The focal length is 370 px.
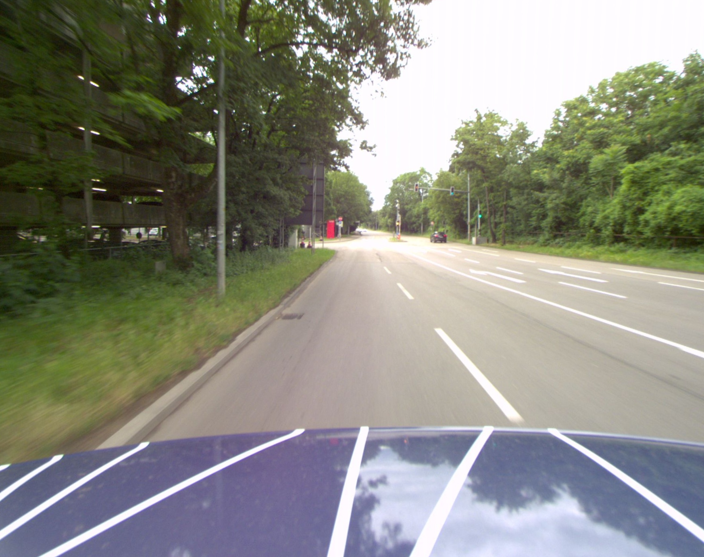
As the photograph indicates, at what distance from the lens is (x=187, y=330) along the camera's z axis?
577cm

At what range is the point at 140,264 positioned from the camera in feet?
64.6

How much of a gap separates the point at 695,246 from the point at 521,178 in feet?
67.7

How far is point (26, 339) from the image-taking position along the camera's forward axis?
544 cm

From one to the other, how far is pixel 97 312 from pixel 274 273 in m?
5.43

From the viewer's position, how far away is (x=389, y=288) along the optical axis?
10.8 m

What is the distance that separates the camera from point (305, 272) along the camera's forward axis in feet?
44.0

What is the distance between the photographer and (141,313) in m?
7.30

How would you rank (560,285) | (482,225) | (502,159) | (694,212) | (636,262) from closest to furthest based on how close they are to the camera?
(560,285)
(694,212)
(636,262)
(502,159)
(482,225)

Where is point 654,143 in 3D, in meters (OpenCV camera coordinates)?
(22.99, -10.17, 26.12)

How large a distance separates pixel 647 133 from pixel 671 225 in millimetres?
8779

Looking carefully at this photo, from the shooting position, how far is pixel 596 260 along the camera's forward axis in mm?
19620

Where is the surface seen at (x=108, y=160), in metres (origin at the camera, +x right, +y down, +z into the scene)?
(-12.82, -6.31, 19.43)

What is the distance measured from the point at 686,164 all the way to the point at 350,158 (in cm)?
1722

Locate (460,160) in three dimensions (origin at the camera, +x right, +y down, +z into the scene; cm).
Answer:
(1181, -1280, 3826)

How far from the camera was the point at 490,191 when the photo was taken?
135ft

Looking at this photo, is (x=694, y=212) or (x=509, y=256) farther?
(x=509, y=256)

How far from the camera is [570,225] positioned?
91.9ft

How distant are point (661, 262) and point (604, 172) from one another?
926 centimetres

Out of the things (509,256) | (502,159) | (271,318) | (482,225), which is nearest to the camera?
(271,318)

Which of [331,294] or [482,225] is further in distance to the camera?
[482,225]

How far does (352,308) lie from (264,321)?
7.44 feet
